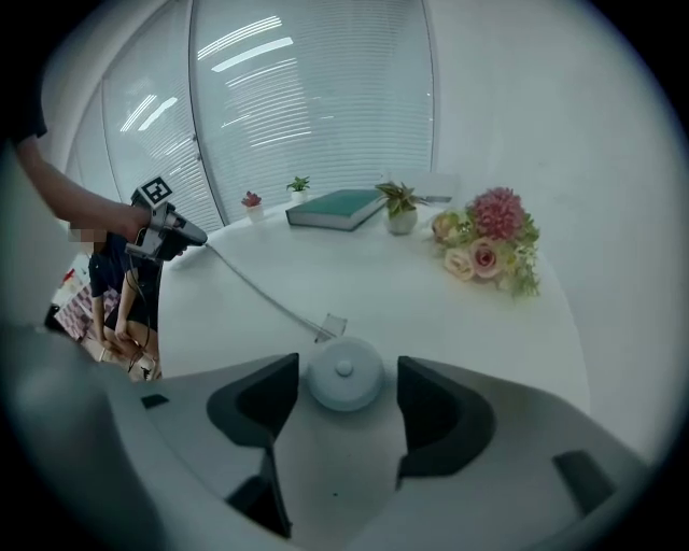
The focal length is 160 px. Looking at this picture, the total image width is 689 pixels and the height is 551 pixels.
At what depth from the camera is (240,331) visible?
0.466 feet

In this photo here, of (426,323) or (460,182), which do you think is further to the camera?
(460,182)

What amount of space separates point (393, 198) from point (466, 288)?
0.169 metres

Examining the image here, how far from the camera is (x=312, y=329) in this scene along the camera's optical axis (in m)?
0.140

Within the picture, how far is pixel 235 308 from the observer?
0.551 ft

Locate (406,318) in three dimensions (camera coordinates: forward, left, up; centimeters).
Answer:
(14.1, -5.5, -4.0)

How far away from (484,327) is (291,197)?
80.3cm

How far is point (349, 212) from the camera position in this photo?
0.300m

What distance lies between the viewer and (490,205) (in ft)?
0.446

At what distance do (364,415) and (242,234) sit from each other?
44.8cm

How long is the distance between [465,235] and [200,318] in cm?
34.3

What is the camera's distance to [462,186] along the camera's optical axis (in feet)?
1.919

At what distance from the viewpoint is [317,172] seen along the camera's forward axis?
62.5 cm

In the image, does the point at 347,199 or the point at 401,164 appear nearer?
the point at 347,199

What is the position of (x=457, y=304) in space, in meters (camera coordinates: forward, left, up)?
(0.146, -0.113, -0.030)

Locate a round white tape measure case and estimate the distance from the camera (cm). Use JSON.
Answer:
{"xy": [345, 373], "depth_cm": 8.1}

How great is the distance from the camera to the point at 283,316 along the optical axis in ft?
0.508

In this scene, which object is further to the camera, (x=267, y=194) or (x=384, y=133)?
(x=267, y=194)
